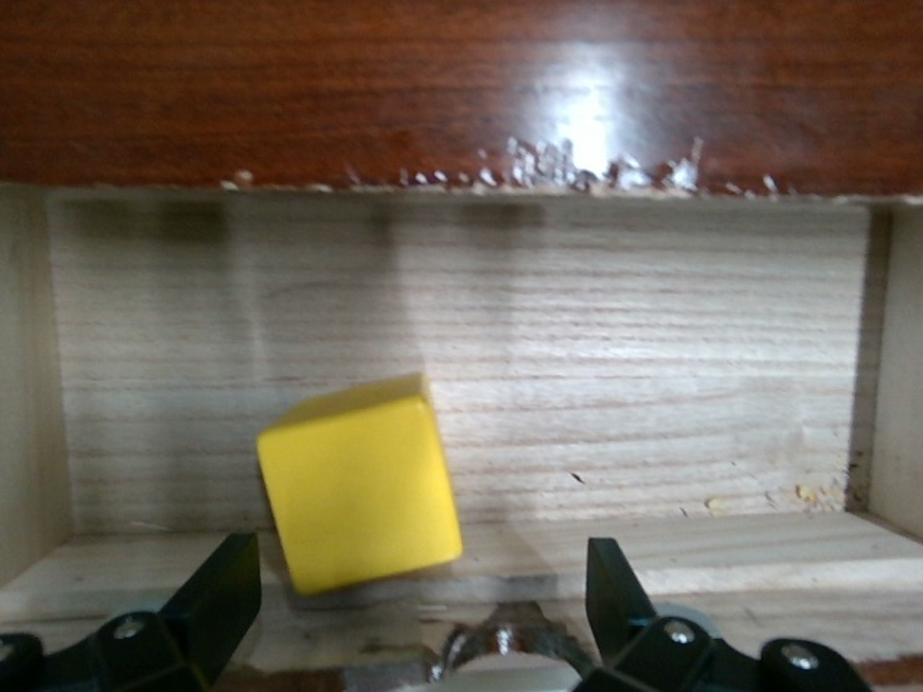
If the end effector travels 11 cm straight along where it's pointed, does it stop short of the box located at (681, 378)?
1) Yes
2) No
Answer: 2)
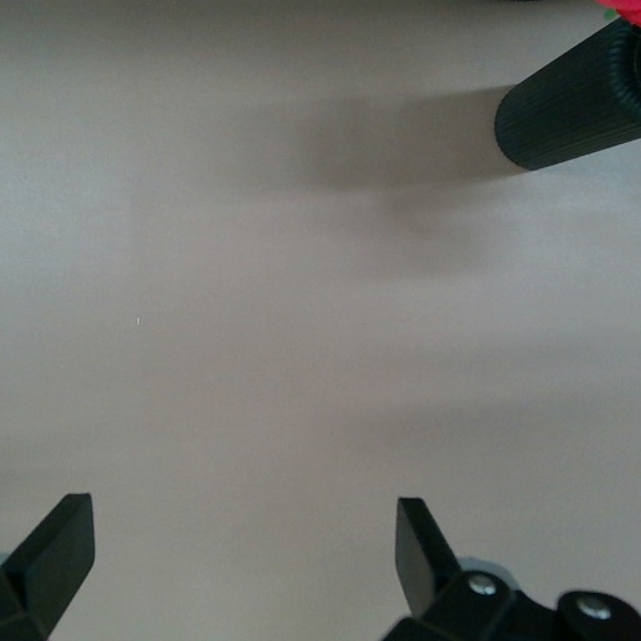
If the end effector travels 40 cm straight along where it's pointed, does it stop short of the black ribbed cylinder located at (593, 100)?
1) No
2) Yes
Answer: 1)
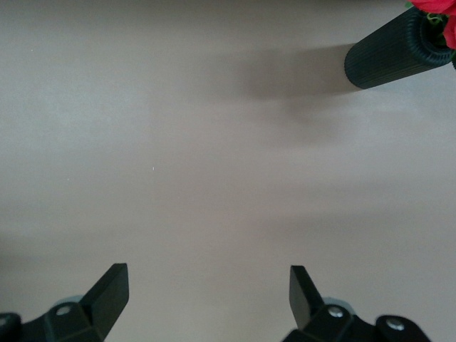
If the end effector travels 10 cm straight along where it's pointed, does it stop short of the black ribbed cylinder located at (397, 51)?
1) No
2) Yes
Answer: 2)
